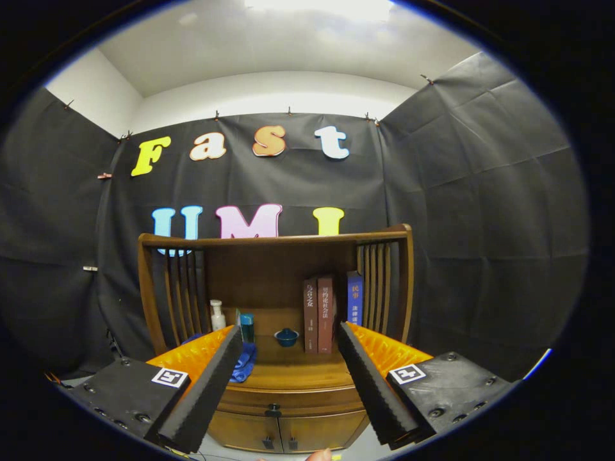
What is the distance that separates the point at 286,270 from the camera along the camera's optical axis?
2.203 feet

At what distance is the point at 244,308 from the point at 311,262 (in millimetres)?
293

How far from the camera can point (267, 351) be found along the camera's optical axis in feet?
1.699

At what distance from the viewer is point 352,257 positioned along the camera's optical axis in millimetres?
692

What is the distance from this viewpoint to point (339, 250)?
0.691 metres

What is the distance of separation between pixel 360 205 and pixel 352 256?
485 mm

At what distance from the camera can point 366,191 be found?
1.102m

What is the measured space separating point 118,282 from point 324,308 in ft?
3.946

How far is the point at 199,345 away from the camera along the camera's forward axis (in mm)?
98

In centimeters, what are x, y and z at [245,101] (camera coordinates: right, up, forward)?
(-41.9, 107.8, 119.0)

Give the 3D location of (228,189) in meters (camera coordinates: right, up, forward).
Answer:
(-0.405, 0.246, 1.015)

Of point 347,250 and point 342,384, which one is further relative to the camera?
point 347,250

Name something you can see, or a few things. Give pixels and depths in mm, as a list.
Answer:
- wooden cabinet (277,301): 657 mm
- white bottle (218,315): 524 mm
- small blue bowl (286,336): 555 mm
- tabletop (293,374): 391 mm

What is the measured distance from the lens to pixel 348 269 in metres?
0.685

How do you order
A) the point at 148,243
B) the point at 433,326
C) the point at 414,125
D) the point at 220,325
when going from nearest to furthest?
the point at 148,243
the point at 220,325
the point at 433,326
the point at 414,125

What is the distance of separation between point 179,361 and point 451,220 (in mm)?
988

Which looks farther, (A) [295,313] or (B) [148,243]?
(A) [295,313]

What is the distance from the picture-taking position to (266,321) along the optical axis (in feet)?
2.116
